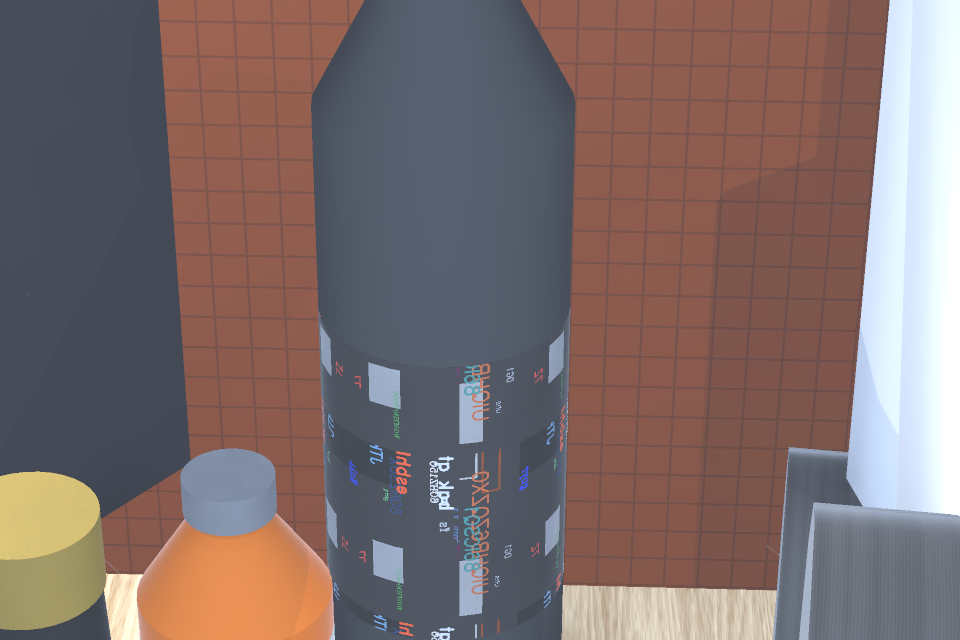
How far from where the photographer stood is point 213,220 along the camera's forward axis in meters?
0.961

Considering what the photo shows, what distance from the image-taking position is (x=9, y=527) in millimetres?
466

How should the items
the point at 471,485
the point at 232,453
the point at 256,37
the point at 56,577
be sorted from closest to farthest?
the point at 56,577, the point at 232,453, the point at 471,485, the point at 256,37

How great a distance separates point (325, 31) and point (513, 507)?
20.8 cm

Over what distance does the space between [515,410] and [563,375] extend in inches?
1.11

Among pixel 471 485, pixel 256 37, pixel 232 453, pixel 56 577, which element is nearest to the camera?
pixel 56 577

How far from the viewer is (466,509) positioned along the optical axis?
0.825m

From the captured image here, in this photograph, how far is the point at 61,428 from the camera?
2.542 ft

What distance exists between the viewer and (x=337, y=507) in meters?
0.851

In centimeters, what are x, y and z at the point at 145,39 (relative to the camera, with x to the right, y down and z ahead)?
(-10.5, -8.8, 74.7)

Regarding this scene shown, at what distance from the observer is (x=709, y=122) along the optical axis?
3.053 feet

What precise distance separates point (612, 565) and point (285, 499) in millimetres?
145

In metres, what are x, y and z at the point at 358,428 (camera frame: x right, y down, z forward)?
(-0.042, 0.037, 0.821)

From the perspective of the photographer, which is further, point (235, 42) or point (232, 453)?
point (235, 42)

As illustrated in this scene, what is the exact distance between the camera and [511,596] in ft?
2.797

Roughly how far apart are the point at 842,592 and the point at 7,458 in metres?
0.437

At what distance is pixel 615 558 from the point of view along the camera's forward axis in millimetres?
1039

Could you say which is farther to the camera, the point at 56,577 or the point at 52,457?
the point at 52,457

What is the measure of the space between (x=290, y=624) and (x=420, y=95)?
173 millimetres

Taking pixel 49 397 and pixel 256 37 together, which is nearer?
pixel 49 397

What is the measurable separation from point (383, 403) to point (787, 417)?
0.820 ft

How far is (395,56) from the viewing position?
0.758 m

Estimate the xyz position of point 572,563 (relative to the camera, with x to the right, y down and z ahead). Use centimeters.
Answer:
(4.0, 10.6, 104.1)
